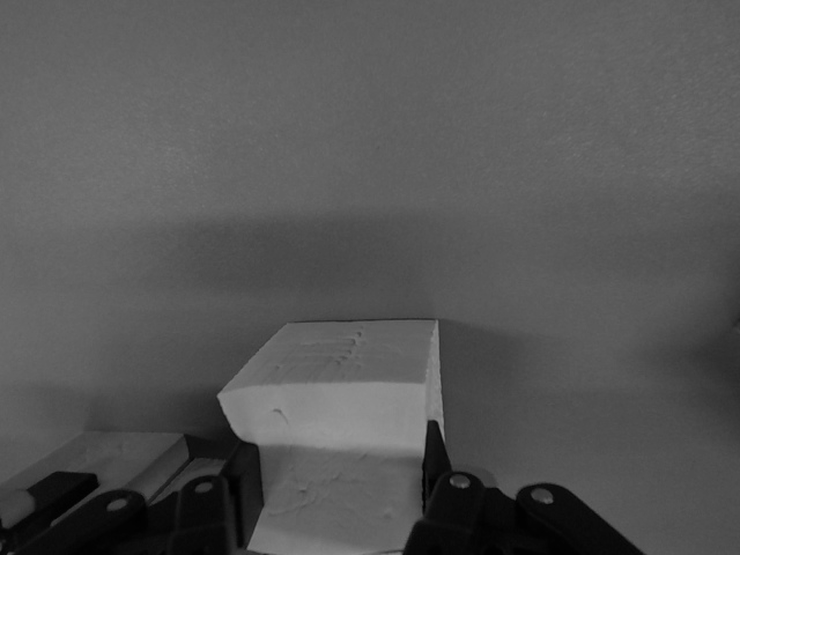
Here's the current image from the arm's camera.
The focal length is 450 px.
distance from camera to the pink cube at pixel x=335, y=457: 13 centimetres
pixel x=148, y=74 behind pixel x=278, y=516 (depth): 4 centimetres
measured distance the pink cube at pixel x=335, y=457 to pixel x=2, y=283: 20 centimetres
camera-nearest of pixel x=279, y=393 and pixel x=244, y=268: Pixel x=279, y=393
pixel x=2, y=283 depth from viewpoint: 22 centimetres
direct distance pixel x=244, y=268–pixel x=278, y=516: 10 centimetres
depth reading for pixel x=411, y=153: 17 centimetres
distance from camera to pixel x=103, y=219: 20 centimetres
